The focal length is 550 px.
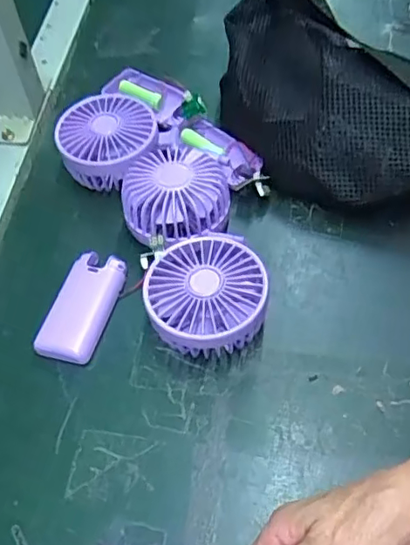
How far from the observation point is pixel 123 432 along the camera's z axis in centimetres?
37.2

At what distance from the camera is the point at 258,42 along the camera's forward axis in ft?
1.82

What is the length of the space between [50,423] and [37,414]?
13 mm

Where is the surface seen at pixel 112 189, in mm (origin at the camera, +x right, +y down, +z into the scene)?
(-81, -70, 502)

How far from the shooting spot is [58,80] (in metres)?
0.61

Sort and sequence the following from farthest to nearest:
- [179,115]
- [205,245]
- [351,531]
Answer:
[179,115] → [205,245] → [351,531]

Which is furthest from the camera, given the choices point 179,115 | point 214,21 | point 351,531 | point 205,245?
point 214,21

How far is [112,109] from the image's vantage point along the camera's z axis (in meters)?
0.51

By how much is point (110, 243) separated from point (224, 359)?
0.489 ft

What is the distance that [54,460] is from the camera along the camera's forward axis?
0.36 metres

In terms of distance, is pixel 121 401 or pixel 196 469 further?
pixel 121 401

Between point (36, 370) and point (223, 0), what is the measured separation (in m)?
0.47

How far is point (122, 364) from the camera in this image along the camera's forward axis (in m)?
0.41

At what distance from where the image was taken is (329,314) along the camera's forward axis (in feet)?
1.37

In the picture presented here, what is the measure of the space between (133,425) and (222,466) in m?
0.07

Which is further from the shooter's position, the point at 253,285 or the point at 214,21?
the point at 214,21

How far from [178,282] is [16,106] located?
0.903 ft

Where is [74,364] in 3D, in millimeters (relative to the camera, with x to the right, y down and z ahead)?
(-97, 70, 409)

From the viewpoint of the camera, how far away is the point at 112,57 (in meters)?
0.64

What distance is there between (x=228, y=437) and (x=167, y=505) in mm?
60

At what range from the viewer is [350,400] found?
14.68 inches

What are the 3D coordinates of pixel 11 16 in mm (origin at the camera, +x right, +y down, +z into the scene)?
(-165, -216, 511)

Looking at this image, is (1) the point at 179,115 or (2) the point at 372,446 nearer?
(2) the point at 372,446
